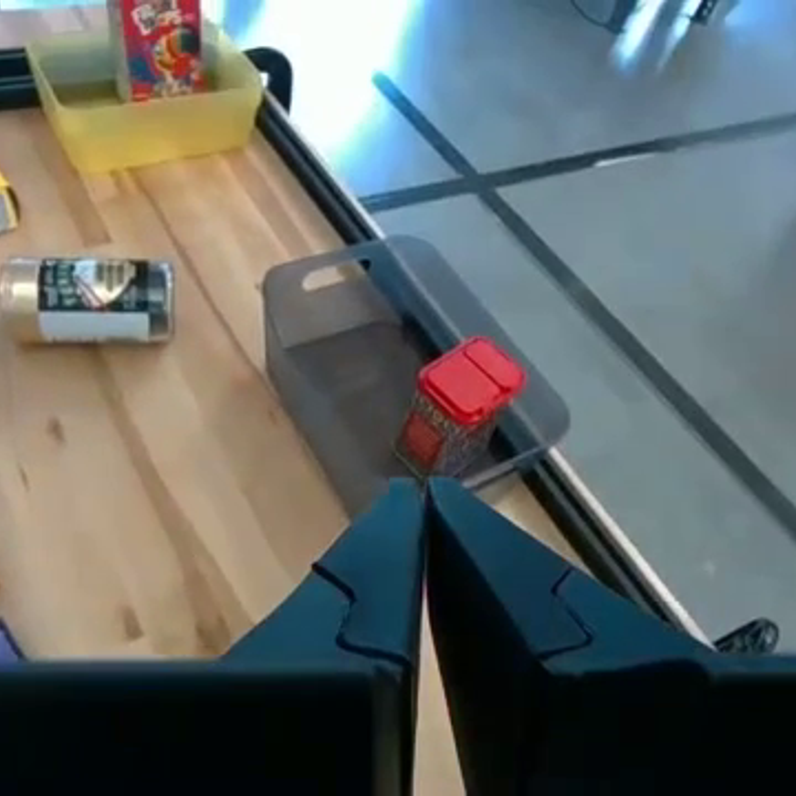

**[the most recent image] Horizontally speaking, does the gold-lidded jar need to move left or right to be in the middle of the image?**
right

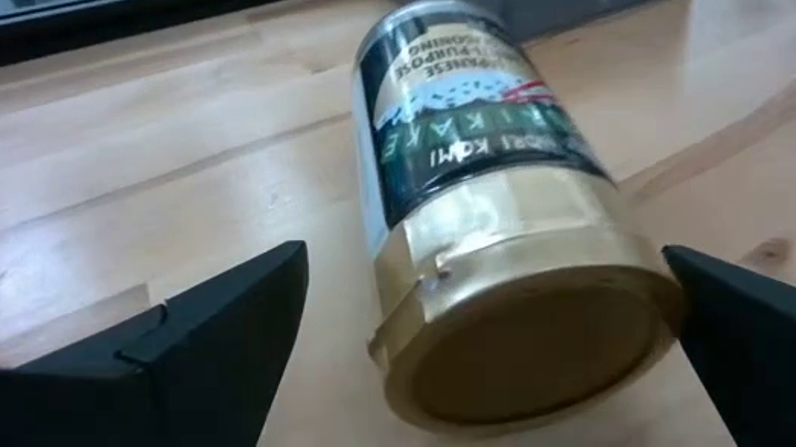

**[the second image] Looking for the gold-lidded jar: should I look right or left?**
right

